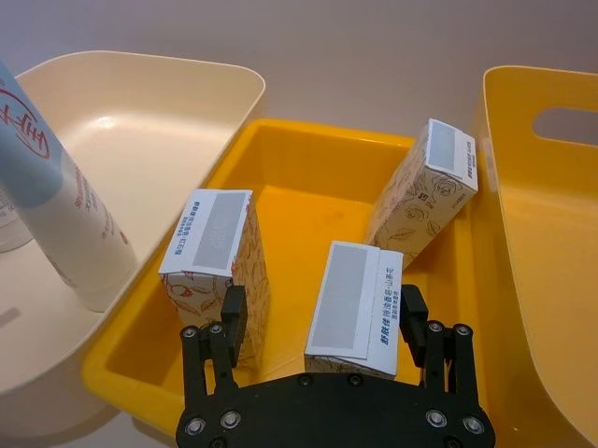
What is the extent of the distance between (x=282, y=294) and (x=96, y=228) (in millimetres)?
135

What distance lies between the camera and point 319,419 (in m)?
0.104

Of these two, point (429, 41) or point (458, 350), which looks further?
point (429, 41)

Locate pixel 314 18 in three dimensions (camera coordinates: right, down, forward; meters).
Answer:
(0.013, -0.203, 0.360)

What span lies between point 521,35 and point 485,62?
34 mm

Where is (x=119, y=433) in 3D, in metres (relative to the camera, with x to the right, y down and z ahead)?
(-0.106, 0.122, 0.212)

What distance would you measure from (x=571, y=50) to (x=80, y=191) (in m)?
0.406

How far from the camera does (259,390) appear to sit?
4.47 inches

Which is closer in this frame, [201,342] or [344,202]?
[201,342]

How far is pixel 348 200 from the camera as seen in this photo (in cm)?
34.7

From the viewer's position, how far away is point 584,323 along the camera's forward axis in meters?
0.273

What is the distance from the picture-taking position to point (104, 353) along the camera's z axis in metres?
0.170

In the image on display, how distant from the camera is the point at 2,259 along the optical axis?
0.990ft

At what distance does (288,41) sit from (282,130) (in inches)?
5.12

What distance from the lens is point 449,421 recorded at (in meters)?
0.102

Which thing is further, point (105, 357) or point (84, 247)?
point (84, 247)

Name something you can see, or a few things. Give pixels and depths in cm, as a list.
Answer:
- leaning carton (425, 191): 22.7 cm

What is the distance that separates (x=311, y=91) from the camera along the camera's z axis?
413mm
